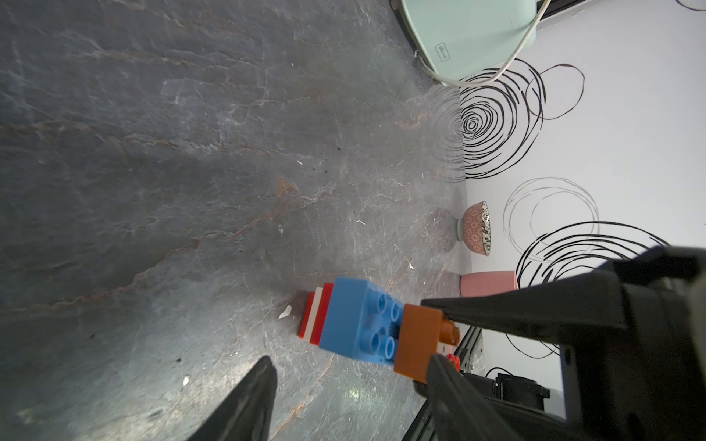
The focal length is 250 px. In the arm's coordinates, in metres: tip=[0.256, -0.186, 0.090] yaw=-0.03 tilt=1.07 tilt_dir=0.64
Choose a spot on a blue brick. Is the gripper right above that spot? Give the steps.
Blue brick: at (360, 324)
Spot straight below the gripper: (233, 326)
Offset right in the image: about 0.014 m
Offset up in the image: about 0.009 m
Image right, in the arm's axes = (cos(yaw), sin(yaw)) = (cos(-0.03), sin(-0.03)) = (1.000, -0.030)
Image up, in the arm's axes = (-sin(yaw), cos(yaw)) = (0.030, 1.000)
Move = offset right * image right + offset up * image up = 0.014 * (1.000, -0.030) + 0.009 * (0.030, 1.000) = (0.014, 0.009) m
Goal = tip + move = (0.256, -0.186) + (0.014, 0.009) = (0.270, -0.177) m
Length of the move = sqrt(0.014^2 + 0.009^2) = 0.017 m
Lined up (within 0.02 m)? 0.017 < 0.02, so yes
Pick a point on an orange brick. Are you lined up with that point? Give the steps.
Orange brick: at (418, 340)
Spot straight below the gripper: (233, 326)
Offset right in the image: about 0.040 m
Offset up in the image: about -0.001 m
Image right, in the arm's axes = (cos(yaw), sin(yaw)) = (cos(-0.03), sin(-0.03)) = (1.000, -0.030)
Image up, in the arm's axes = (-sin(yaw), cos(yaw)) = (0.030, 1.000)
Move = offset right * image right + offset up * image up = 0.040 * (1.000, -0.030) + (-0.001) * (0.030, 1.000) = (0.040, -0.002) m
Goal = tip + move = (0.256, -0.186) + (0.040, -0.002) = (0.296, -0.188) m
Length of the move = sqrt(0.040^2 + (-0.002)^2) = 0.040 m
Lined up (within 0.02 m)? 0.040 >= 0.02, so no
